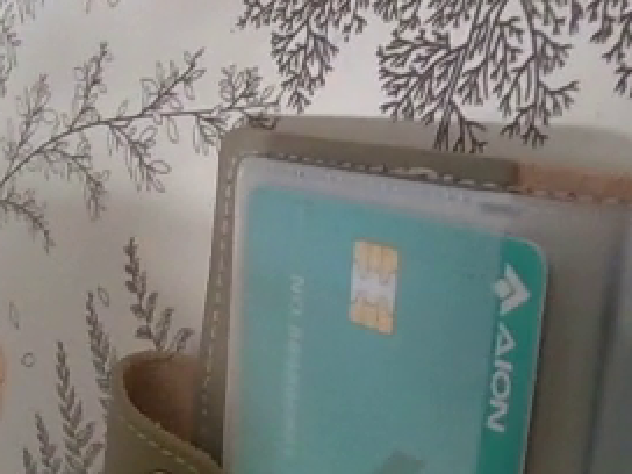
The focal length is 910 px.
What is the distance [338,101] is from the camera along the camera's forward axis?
0.137 meters

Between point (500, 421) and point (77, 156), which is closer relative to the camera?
point (500, 421)

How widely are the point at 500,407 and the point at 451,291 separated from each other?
1.5 cm

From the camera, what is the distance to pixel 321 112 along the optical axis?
0.139 meters

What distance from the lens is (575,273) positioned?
0.318ft

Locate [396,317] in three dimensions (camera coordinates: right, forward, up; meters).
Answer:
(0.010, 0.113, -0.010)

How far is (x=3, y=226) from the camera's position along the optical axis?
8.71 inches

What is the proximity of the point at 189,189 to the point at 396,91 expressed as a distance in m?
0.051

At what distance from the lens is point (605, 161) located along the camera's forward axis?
0.104 meters

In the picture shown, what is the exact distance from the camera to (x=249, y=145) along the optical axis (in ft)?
0.499

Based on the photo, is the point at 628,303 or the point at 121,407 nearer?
the point at 628,303

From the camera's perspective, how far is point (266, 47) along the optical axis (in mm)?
149

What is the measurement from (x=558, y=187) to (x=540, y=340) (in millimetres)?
21

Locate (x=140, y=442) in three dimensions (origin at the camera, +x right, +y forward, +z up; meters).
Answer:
(-0.030, 0.156, -0.036)

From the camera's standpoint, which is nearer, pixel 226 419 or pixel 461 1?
pixel 461 1

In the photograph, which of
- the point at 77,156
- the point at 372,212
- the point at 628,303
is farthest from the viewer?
the point at 77,156

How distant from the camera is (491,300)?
0.102m

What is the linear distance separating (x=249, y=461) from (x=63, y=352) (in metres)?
0.077

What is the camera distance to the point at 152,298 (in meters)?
0.174

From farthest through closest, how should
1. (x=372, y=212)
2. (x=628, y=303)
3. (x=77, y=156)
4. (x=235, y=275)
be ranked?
(x=77, y=156), (x=235, y=275), (x=372, y=212), (x=628, y=303)

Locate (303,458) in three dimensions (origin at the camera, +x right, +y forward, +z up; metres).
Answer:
(-0.002, 0.128, -0.032)

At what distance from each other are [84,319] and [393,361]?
0.324 feet

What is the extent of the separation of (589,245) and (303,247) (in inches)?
1.71
